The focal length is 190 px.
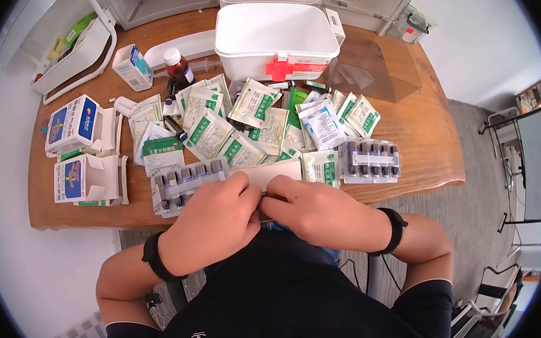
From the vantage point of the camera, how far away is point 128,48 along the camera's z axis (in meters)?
0.231

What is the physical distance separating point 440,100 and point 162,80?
793 mm

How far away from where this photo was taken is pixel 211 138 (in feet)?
1.041

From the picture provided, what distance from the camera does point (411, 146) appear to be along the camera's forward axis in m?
0.377

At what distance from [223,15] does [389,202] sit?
4.347ft

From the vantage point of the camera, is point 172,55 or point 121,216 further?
point 121,216

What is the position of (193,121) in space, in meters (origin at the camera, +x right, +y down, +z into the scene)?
(-0.137, -0.084, 0.320)

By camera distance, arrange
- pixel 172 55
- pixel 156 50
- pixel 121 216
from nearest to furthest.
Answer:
pixel 172 55
pixel 121 216
pixel 156 50

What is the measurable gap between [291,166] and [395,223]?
0.520ft

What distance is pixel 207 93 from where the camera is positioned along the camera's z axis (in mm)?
307

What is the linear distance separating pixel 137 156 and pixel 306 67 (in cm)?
35.4

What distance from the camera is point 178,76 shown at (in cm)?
30.5

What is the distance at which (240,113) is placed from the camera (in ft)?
1.032

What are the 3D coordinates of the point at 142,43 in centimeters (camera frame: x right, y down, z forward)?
(-35.3, -34.5, 35.9)

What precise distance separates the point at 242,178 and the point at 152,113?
0.242 meters

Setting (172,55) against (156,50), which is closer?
(172,55)

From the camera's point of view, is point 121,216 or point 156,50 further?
point 156,50

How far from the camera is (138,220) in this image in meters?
0.304

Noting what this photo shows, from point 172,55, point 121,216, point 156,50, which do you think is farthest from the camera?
point 156,50

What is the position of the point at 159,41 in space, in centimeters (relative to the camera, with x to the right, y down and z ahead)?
(-29.6, -33.9, 36.6)

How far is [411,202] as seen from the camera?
43.16 inches

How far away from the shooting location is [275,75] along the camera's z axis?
0.313m

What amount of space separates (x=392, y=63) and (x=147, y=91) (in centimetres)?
63.0
